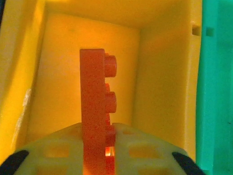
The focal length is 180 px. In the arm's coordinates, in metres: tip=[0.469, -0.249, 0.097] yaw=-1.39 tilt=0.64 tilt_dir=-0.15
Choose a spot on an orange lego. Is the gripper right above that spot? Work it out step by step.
Orange lego: pixel (95, 91)
Going straight down, the gripper lands at: (99, 132)
Offset right in the image ~ -0.008 m
Offset up in the image ~ 0.022 m
Image right, in the arm's axes = (cos(yaw), sin(yaw)) = (cos(-1.39), sin(-1.39)) = (0.180, -0.984)
Image up, in the arm's axes = (-sin(yaw), cos(yaw)) = (0.984, 0.180)
Move = offset right * image right + offset up * image up = -0.008 * (0.180, -0.984) + 0.022 * (0.984, 0.180) = (0.020, 0.012) m
Target = tip + move = (0.469, -0.249) + (0.020, 0.012) = (0.489, -0.237) m
Distance to move = sqrt(0.020**2 + 0.012**2) = 0.023 m
Lined up (within 0.02 m)? 0.023 >= 0.02, so no
